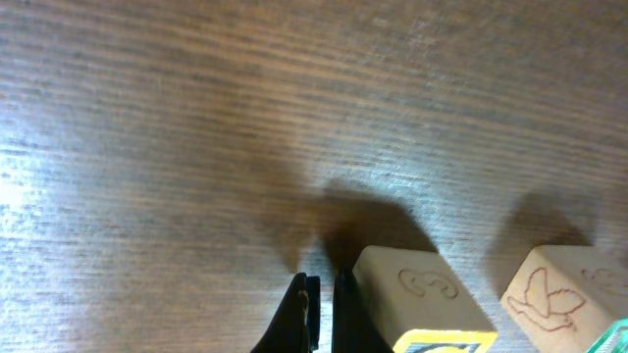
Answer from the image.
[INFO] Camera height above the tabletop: 2.8 in.
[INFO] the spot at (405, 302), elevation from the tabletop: 0.9 in.
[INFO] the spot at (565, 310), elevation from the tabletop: 0.8 in.
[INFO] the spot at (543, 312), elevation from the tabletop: 0.6 in.
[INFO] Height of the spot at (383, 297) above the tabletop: 0.7 in.
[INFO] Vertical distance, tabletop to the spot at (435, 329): 1.1 in.
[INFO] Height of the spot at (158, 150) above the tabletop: 0.0 in.
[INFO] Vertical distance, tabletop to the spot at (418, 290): 0.7 in.
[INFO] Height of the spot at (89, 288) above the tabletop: 0.0 in.
